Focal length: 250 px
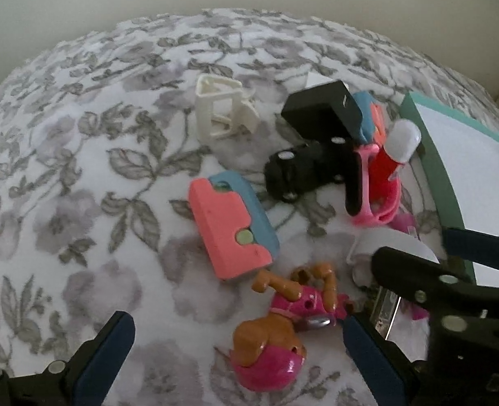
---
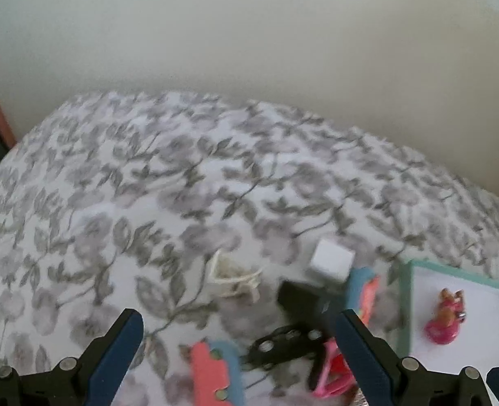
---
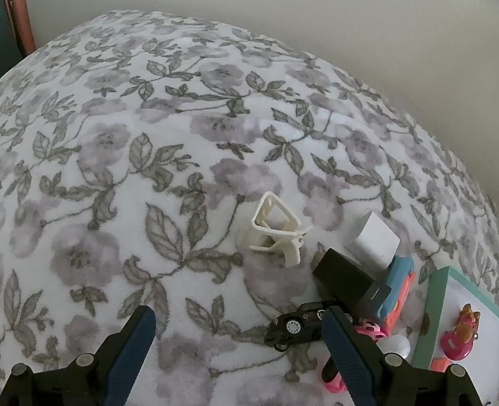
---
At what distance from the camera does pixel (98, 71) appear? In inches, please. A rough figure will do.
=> about 12 in
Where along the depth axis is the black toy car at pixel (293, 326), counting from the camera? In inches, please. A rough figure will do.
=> about 6 in
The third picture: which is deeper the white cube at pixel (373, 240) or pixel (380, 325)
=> the white cube at pixel (373, 240)
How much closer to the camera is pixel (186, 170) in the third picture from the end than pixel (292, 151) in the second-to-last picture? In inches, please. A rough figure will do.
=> 8 in
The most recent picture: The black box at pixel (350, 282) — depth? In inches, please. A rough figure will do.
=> about 6 in
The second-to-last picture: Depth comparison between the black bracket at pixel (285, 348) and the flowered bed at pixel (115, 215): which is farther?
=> the flowered bed
